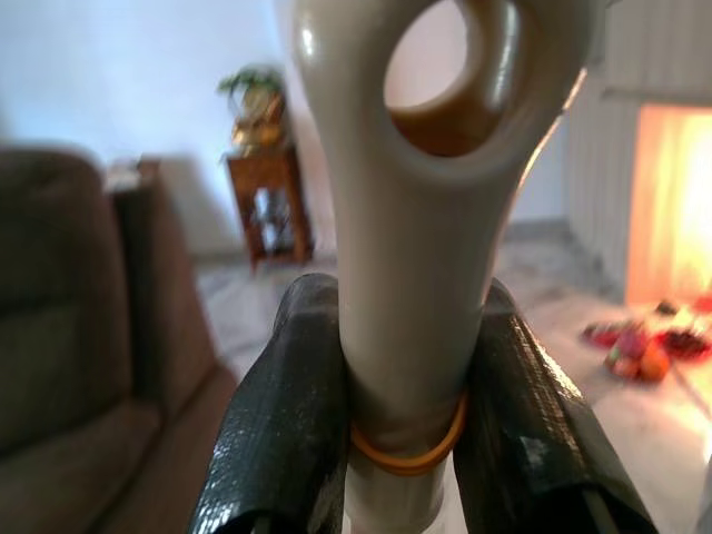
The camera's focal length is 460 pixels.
In this picture, how far from the camera is pixel (51, 197)? Round it.

68 cm

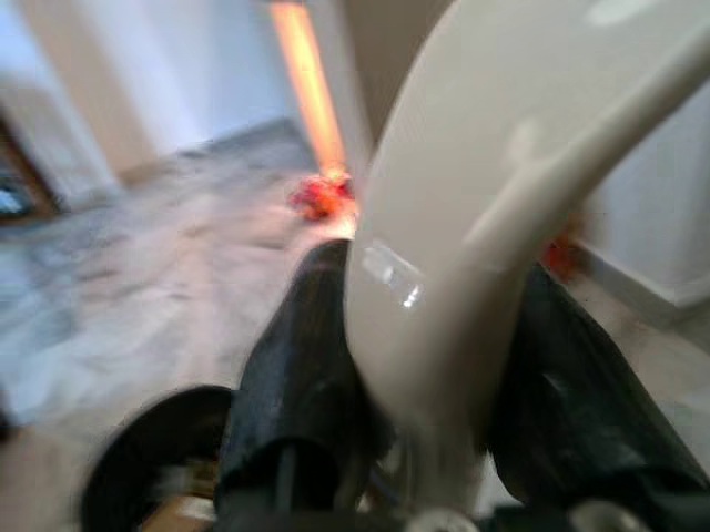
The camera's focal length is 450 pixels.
In this picture, how far from the camera is pixel (368, 400)? Round it.

6 cm

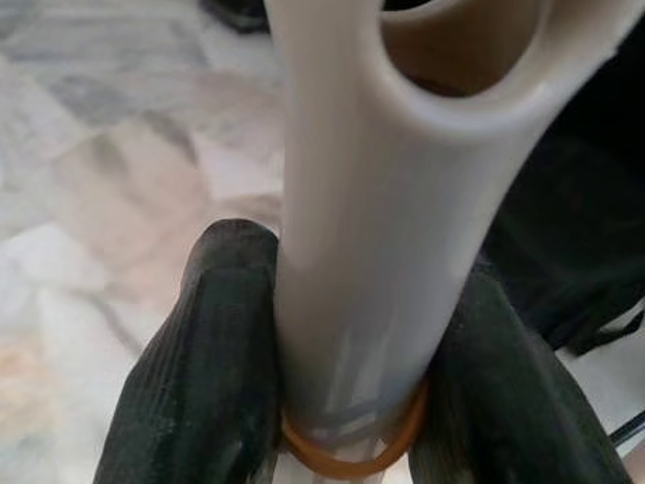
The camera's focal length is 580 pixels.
In this picture, how far from the camera is pixel (33, 372)? Round it.

83 cm

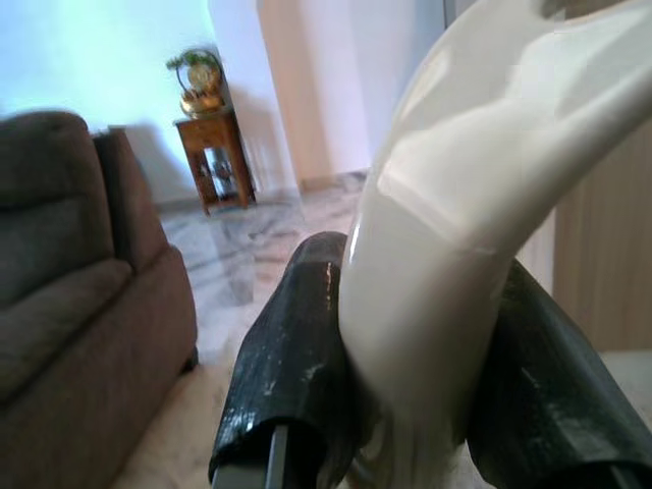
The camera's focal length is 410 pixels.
In this picture, how far from the camera is pixel (49, 388)? Round it.

87 cm

